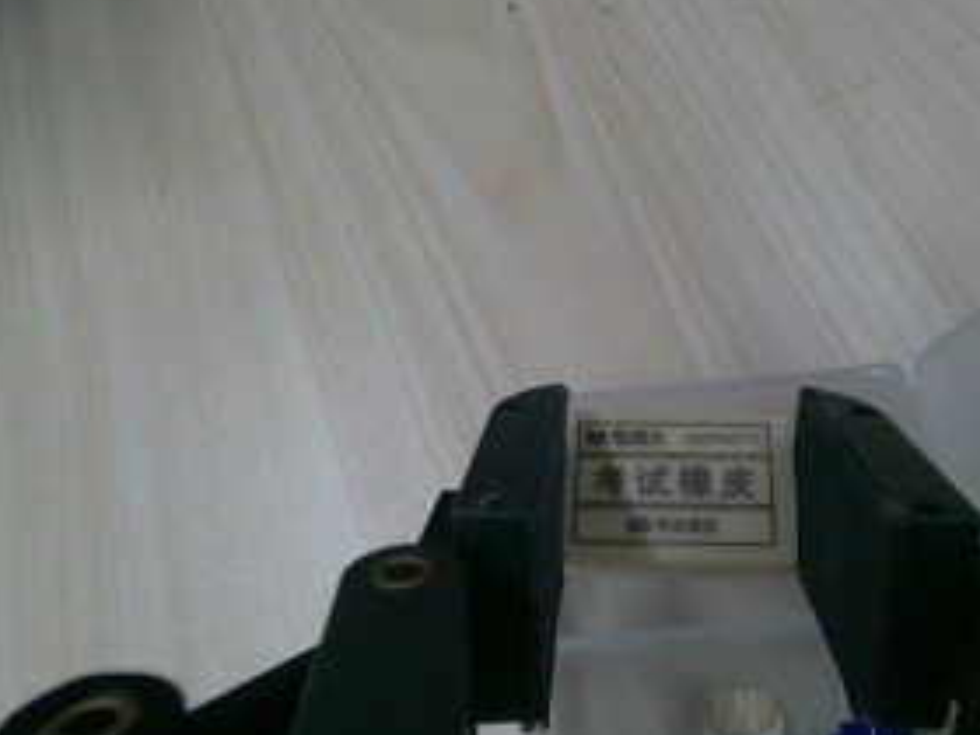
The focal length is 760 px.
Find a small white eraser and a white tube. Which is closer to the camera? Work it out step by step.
Small white eraser: pixel (680, 481), depth: about 9.0 cm
White tube: pixel (747, 729), depth: about 12.2 cm
Depths: 9.0 < 12.2
Answer: small white eraser
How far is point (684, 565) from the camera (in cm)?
8.9
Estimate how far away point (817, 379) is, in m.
0.16
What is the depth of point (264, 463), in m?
0.15
